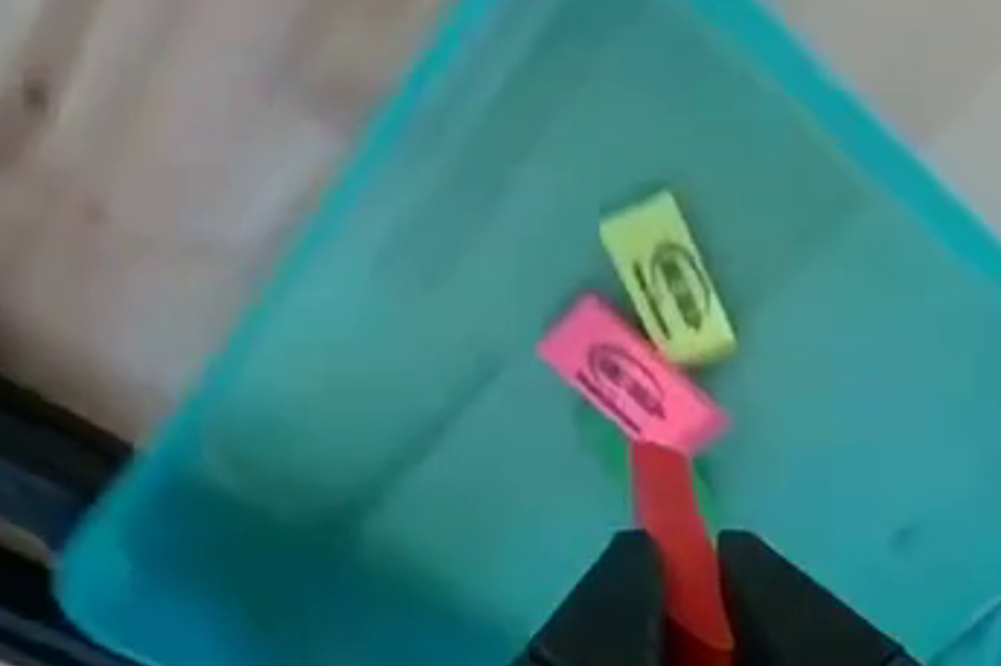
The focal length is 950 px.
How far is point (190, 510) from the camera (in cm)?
24.6
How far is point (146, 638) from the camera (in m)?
0.218
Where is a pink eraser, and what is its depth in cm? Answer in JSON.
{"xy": [595, 353], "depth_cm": 24.0}
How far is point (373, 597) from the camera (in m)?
0.287
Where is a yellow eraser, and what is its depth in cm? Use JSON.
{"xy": [647, 239], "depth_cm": 23.2}
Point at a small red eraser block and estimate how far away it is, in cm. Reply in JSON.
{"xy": [699, 644], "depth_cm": 8.7}
